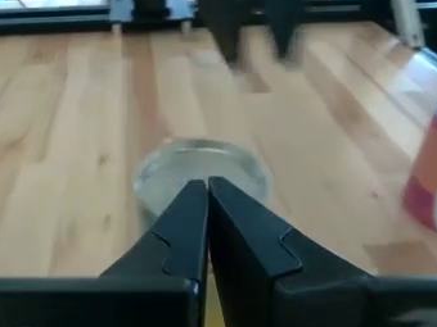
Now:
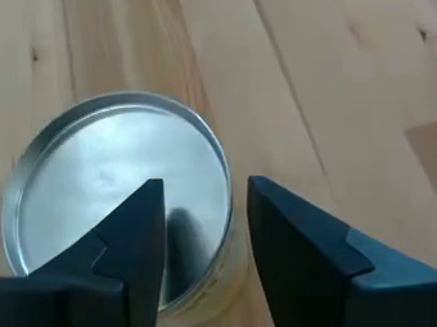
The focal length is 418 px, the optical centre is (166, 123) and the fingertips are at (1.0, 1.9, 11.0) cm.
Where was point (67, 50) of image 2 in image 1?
[127, 161]
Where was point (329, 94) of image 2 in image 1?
[312, 217]
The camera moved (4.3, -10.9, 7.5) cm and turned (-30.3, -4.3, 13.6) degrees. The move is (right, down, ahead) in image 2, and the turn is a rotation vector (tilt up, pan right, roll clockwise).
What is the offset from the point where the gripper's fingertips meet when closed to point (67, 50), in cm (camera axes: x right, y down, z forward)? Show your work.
Same point in image 1: (127, 161)
Lens distortion: small
Corrected for the turn = (127, 161) rotated by (30.3, 4.3, -13.6) degrees = (139, -65)
Shift in y = -65 − 50 = -115 px
Pixels from centre = -65 − 123 = -188 px
Depth = (focal length × move down − pixels from centre × move ahead) / shift = (418 × (-10.9) − (-188) × 7.5) / (-115) = (-4556.2 − (-1410)) / (-115) = -3146.2 / (-115) = 27.4 cm
Right of the camera = (x − centre x) × depth / focal length = (67 − 166) × 27.4 / 418 = -6.5 cm
Down from the camera = (y − centre y) × depth / focal length = (50 − 123) × 27.4 / 418 = -4.8 cm
From the fingertips = (right, down, depth) − fingertips = (-6.5, -4.8, 27.4) − (1.0, 1.9, 11.0) = (-7.5, -6.7, 16.4) cm
Between the fingers? no
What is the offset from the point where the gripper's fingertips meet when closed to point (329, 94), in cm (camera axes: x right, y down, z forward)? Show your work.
Same point in image 1: (312, 217)
Lens distortion: small
Corrected for the turn = (312, 217) rotated by (30.3, 4.3, -13.6) degrees = (348, -54)
Shift in y = -54 − 94 = -148 px
Pixels from centre = -54 − 123 = -177 px
Depth = (focal length × move down − pixels from centre × move ahead) / shift = (418 × (-10.9) − (-177) × 7.5) / (-148) = (-4556.2 − (-1327.5)) / (-148) = -3228.7 / (-148) = 21.8 cm
Right of the camera = (x − centre x) × depth / focal length = (329 − 166) × 21.8 / 418 = 8.5 cm
Down from the camera = (y − centre y) × depth / focal length = (94 − 123) × 21.8 / 418 = -1.5 cm
From the fingertips = (right, down, depth) − fingertips = (8.5, -1.5, 21.8) − (1.0, 1.9, 11.0) = (7.5, -3.4, 10.8) cm
Between the fingers? no
